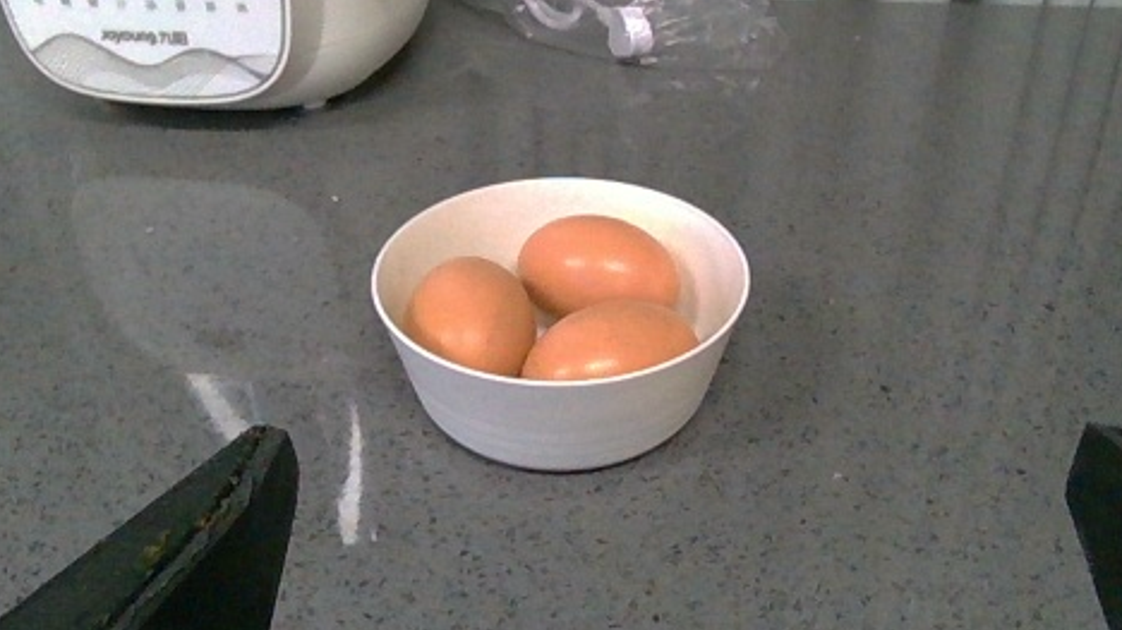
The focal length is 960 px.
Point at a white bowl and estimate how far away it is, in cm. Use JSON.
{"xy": [533, 425], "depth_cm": 26.6}
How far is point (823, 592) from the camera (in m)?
0.250
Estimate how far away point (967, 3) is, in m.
0.729
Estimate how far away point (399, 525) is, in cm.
26.9
